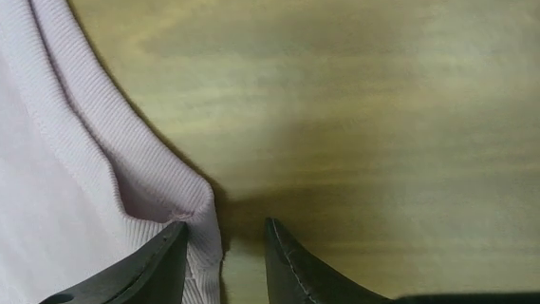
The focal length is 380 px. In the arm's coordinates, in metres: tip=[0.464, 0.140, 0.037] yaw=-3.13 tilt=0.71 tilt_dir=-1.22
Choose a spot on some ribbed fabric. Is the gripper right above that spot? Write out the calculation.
Ribbed fabric: at (53, 181)
Going straight down, the gripper lands at: (229, 224)
Gap right in the picture ≈ -0.085 m
Gap up in the picture ≈ 0.015 m
Picture right, in the arm's axes = (cos(yaw), sin(yaw)) = (cos(-3.13), sin(-3.13)) = (-1.000, -0.012)
Picture up, in the arm's axes = (-sin(yaw), cos(yaw)) = (0.012, -1.000)
Move = gap right × picture right + gap up × picture up = -0.085 × (-1.000, -0.012) + 0.015 × (0.012, -1.000) = (0.085, -0.014) m
New position = tip + move = (0.464, 0.140) + (0.085, -0.014) = (0.549, 0.126) m
Distance to move = √(0.085² + (-0.014)²) = 0.086 m
Lined up (within 0.02 m)? 0.086 ≥ 0.02, so no
